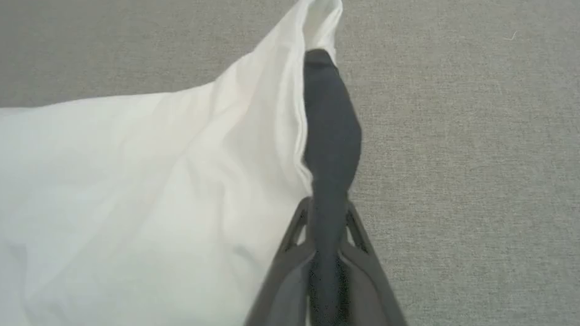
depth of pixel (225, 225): 6.4 in.
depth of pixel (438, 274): 6.1 in.
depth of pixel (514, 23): 9.4 in.
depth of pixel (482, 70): 8.5 in.
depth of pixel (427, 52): 9.0 in.
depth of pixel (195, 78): 9.2 in.
